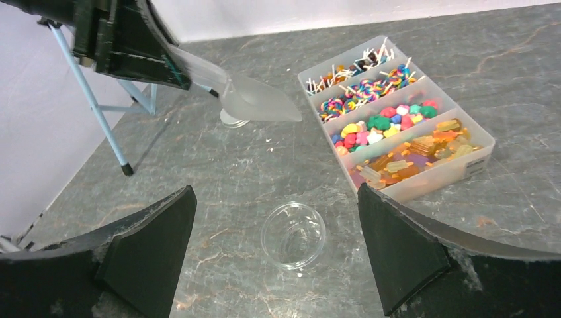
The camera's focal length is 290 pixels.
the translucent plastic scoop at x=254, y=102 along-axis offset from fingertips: 17.8 cm
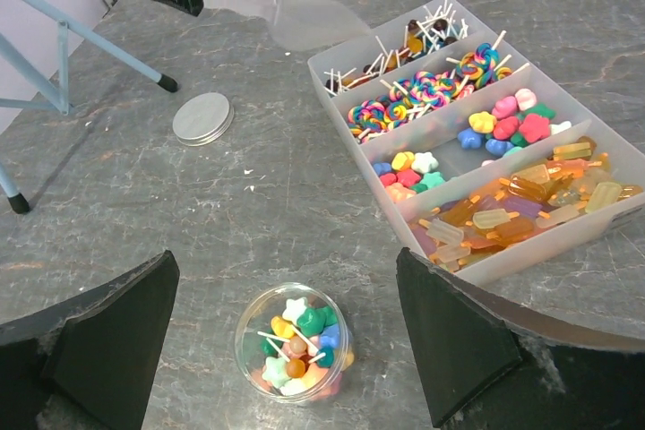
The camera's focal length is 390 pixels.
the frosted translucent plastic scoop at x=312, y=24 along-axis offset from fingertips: 27.0 cm
